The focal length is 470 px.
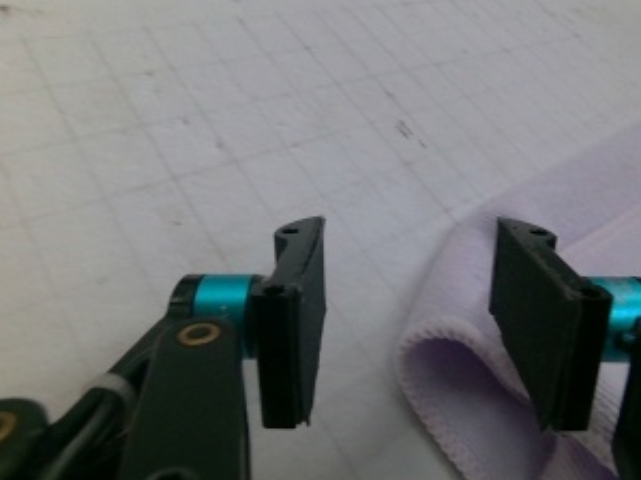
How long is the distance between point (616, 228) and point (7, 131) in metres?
0.219

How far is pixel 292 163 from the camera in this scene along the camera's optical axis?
0.160 m

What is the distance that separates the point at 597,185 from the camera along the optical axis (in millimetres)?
195

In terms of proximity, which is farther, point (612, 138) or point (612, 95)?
point (612, 95)

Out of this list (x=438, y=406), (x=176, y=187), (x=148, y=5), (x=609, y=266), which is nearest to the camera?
(x=438, y=406)

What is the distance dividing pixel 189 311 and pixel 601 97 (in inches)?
10.39

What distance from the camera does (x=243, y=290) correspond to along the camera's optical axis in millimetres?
80

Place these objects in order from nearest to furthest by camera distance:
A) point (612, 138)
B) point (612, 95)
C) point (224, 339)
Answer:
point (224, 339)
point (612, 138)
point (612, 95)

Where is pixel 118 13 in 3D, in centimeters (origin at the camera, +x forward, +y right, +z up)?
(18.2, -7.6, 8.6)

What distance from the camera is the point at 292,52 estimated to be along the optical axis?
0.644 ft

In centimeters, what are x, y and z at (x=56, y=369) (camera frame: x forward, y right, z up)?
(10.8, -5.7, -2.8)

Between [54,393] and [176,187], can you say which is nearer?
[54,393]

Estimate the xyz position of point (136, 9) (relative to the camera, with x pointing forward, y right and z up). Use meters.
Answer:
(0.186, -0.071, 0.090)

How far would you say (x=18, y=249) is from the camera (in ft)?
0.399

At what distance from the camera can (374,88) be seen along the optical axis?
196 mm

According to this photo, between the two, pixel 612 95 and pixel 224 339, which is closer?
pixel 224 339

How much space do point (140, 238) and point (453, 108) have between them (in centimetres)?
14.3

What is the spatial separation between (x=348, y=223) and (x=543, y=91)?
15.4 cm

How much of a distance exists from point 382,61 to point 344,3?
0.045 m

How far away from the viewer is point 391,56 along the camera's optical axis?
0.702 ft

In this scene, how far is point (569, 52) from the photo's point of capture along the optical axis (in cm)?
26.9

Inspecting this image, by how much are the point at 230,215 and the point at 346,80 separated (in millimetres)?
88

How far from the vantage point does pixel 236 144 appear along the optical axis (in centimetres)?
15.9
